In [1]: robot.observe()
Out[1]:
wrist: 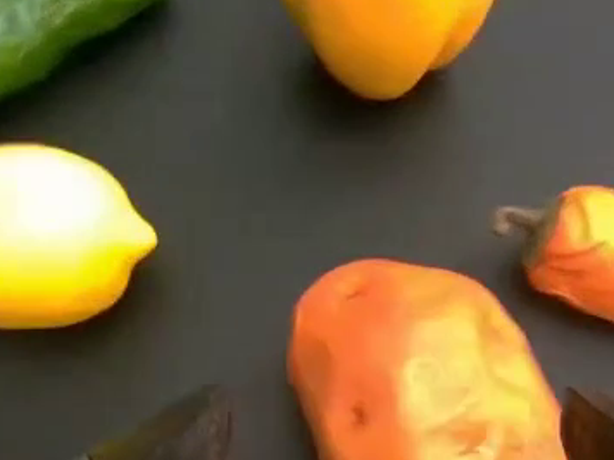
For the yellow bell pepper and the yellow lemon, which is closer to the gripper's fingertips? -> The yellow lemon
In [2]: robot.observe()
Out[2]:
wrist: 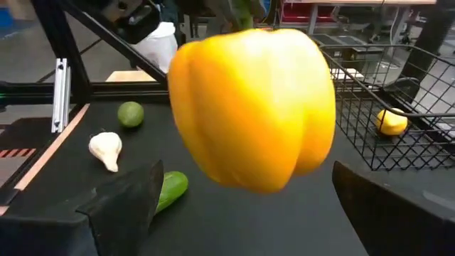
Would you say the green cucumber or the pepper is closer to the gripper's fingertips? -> The pepper
